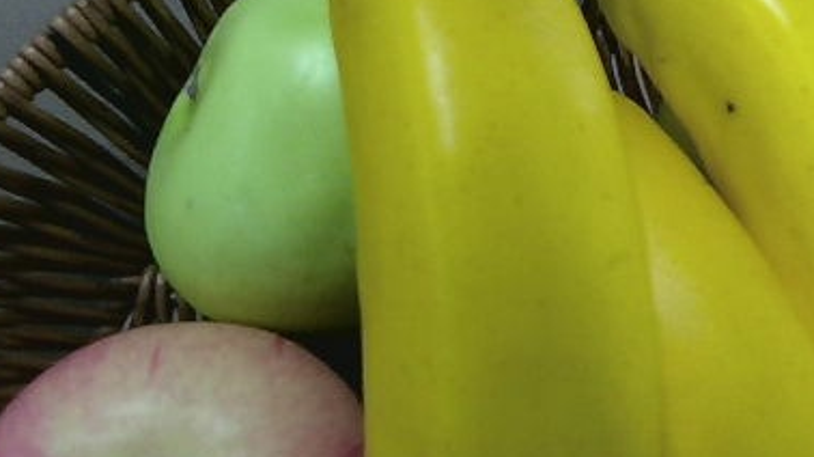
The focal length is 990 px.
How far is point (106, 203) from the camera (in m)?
0.23
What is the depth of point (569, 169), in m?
0.14
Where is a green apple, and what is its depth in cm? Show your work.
Position in the image: (250, 173)
Edges: (236, 0), (256, 323)
Apparent size = √((256 - 236)² + (323 - 0)²) = 324 px
Physical size ≈ 6.2 cm
Distance from the camera = focal length · physical size / apparent size = 990 · 6.2 / 324 = 18.9 cm
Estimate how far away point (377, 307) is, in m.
0.15
